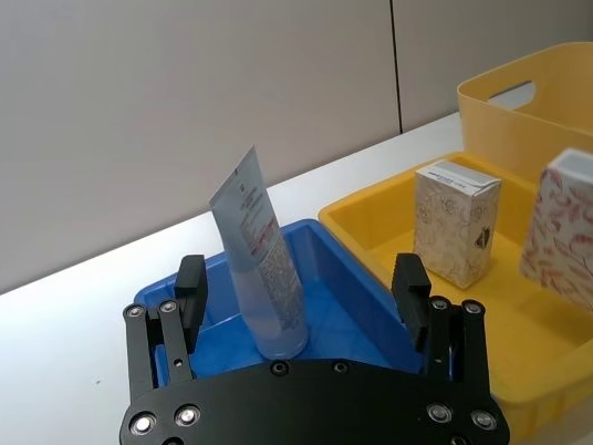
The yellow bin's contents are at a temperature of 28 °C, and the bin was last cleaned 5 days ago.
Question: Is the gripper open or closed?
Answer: The gripper is open.

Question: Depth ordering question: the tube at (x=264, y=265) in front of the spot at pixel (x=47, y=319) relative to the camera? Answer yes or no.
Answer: yes

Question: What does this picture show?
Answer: A black two-fingered gripper reaches toward a pale tube standing in a blue bin, next to a yellow bin with patterned boxes on a white table.

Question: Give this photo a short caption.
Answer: Gripper above blue and yellow bins

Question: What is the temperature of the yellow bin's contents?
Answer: It is 28 °C.

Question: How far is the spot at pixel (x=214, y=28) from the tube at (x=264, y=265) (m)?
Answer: 0.296m

